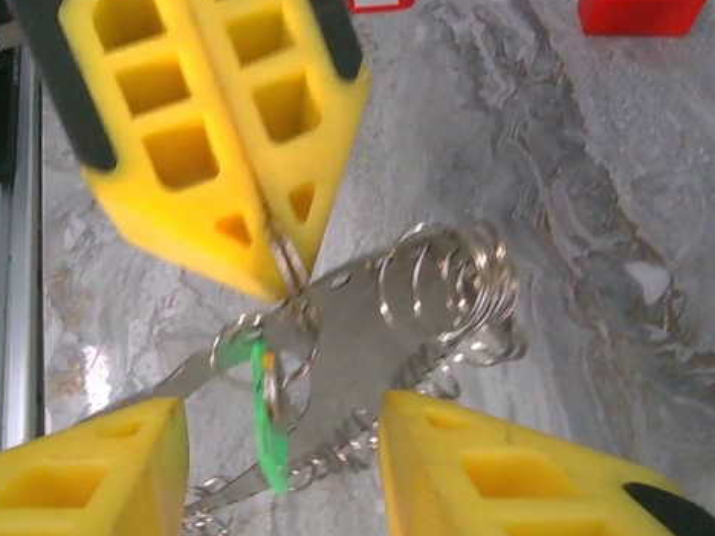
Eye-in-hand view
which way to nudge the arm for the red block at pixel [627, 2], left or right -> right
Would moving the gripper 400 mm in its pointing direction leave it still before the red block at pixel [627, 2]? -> no
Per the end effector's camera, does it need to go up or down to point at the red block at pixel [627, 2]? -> up
